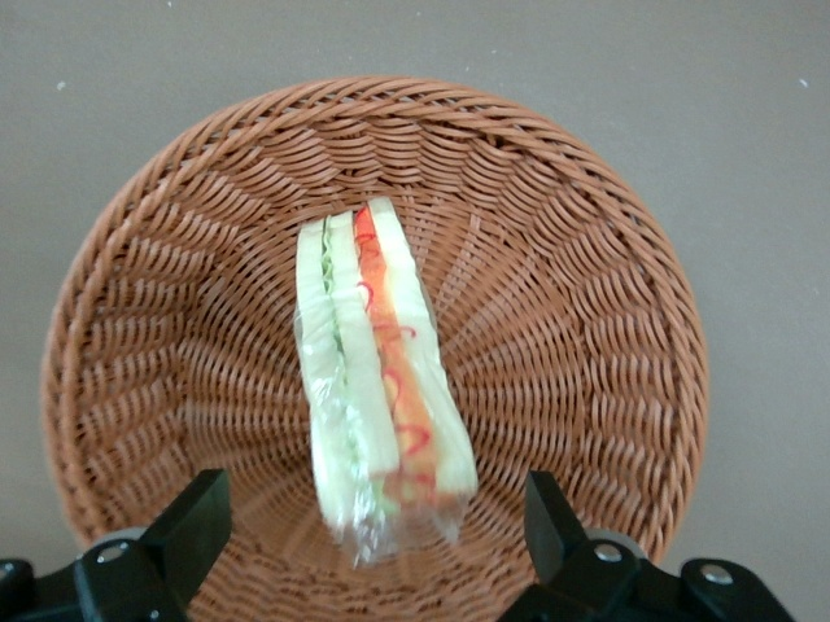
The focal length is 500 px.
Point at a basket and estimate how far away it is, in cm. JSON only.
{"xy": [575, 353], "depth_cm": 26.6}
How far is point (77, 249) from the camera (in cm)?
26.7
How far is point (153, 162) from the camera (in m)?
0.20
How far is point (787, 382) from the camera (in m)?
0.28
